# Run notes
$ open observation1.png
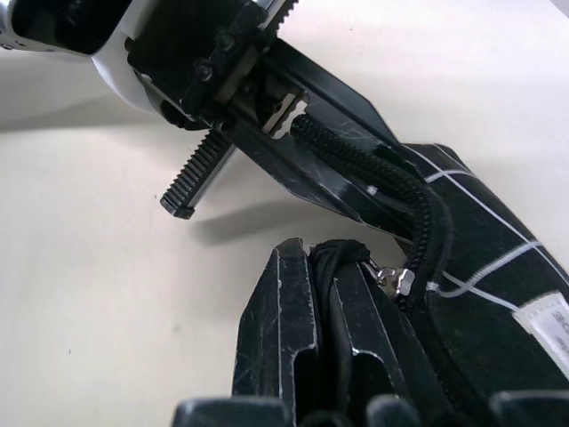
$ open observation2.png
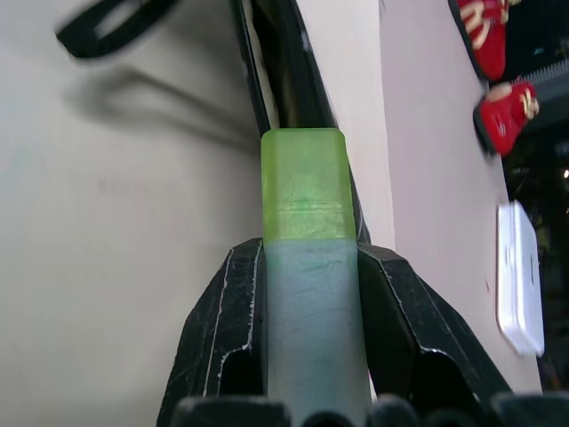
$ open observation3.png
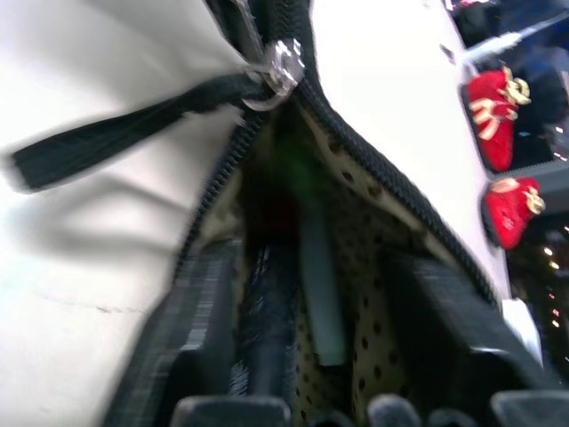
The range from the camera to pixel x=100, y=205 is five inches.
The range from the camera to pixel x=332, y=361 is four inches.
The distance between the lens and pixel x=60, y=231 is four inches.
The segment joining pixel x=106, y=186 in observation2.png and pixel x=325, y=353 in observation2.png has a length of four inches.
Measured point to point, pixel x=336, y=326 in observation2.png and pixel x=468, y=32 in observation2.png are twenty-eight inches apart.
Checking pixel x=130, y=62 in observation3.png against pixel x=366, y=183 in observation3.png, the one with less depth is pixel x=366, y=183 in observation3.png.
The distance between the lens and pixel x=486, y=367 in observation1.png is three inches.
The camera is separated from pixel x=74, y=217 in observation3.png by four inches.
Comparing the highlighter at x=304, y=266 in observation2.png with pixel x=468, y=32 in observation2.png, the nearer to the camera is the highlighter at x=304, y=266 in observation2.png.
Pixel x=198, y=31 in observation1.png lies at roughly four inches from the camera.
